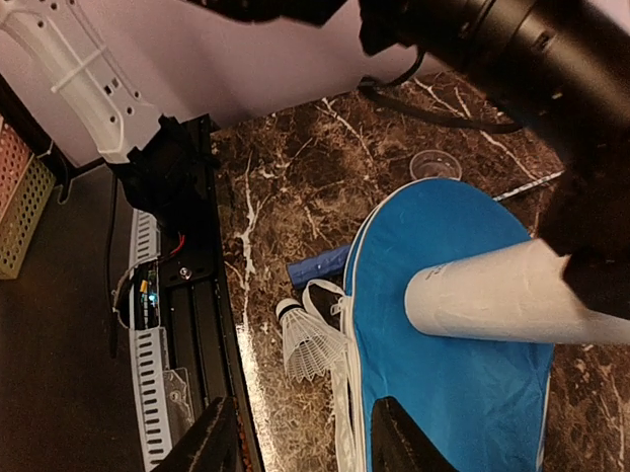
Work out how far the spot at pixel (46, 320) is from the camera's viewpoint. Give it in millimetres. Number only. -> 377
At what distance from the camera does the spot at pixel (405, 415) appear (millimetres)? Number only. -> 76
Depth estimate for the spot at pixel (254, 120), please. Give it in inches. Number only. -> 21
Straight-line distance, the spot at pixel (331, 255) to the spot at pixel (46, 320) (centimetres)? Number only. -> 41
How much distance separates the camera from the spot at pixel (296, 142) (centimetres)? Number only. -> 48
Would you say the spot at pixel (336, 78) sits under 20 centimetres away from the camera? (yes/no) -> no
